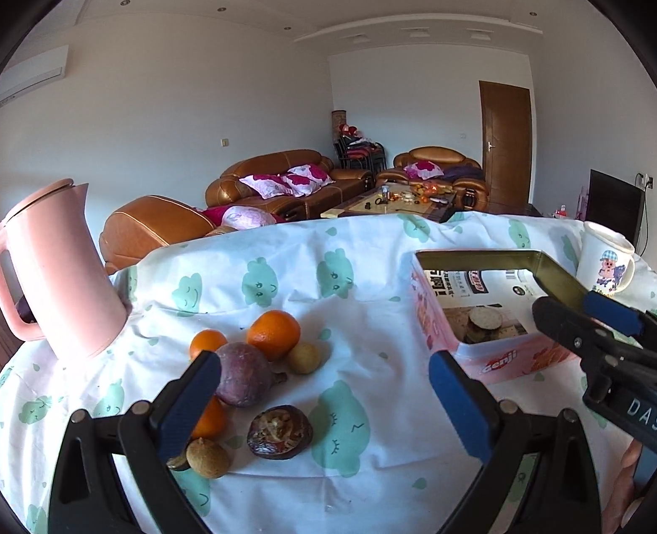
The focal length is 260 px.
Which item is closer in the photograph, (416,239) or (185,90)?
(416,239)

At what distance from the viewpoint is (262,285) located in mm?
297

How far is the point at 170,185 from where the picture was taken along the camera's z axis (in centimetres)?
202.1

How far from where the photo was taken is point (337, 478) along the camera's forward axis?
0.11 meters

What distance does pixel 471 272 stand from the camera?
286 mm

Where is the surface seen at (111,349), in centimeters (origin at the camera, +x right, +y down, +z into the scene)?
(-26.5, 9.7, 21.7)

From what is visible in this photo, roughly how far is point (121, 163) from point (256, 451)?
2425 mm

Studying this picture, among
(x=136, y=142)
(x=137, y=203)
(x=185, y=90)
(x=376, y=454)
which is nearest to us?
(x=376, y=454)

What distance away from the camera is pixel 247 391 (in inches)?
5.84

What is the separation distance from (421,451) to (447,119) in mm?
4522

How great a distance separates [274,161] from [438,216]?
6.824 ft

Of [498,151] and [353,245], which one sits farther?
[498,151]

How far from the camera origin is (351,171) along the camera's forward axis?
3512 millimetres

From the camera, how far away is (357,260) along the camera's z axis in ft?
0.99

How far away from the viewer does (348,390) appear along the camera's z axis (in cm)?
17.1

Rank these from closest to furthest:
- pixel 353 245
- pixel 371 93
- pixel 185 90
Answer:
pixel 353 245 → pixel 185 90 → pixel 371 93

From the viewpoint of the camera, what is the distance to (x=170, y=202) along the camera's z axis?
1.07 m

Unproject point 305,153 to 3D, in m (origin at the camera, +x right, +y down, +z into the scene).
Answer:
(-0.317, -1.590, 3.330)

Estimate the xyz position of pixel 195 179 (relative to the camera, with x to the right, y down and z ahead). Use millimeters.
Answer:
(-1342, -903, 2251)

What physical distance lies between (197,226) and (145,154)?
1.48m

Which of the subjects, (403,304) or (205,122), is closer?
(403,304)

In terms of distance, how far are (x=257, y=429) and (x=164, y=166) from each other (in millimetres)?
2545

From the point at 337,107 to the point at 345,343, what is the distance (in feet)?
16.09
